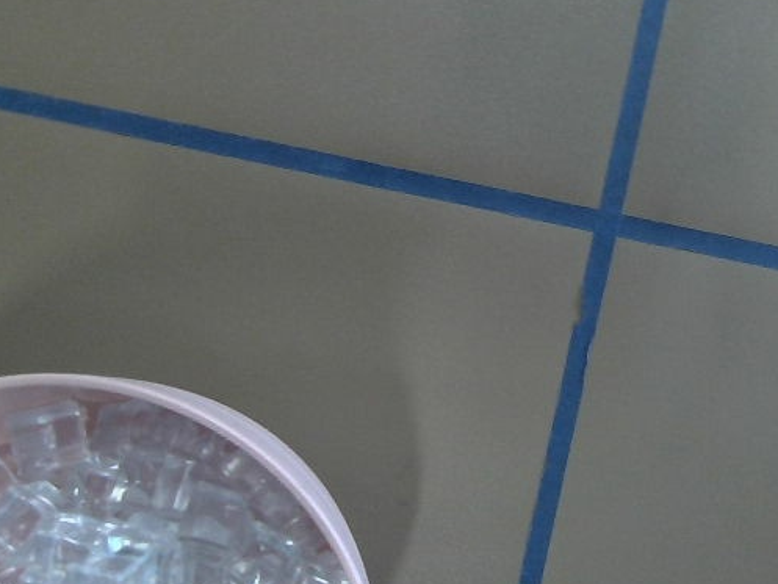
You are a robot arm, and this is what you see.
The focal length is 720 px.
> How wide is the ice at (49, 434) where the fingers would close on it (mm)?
27 millimeters.
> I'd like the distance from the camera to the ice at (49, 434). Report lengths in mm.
272 millimeters.
